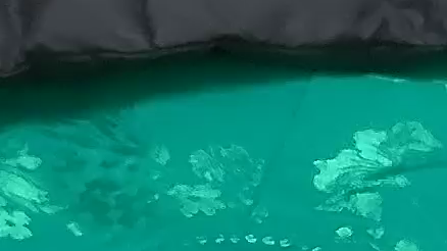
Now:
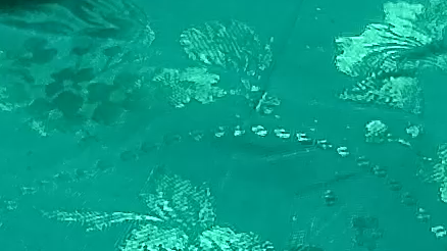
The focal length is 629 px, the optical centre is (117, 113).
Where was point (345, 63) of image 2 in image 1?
[321, 182]
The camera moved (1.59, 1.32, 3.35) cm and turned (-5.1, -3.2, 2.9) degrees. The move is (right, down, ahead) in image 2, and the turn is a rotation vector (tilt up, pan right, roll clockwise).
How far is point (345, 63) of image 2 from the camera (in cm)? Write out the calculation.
Same point in image 1: (321, 182)
Lens distortion: too large to triangulate
Depth ≈ 13.4 cm
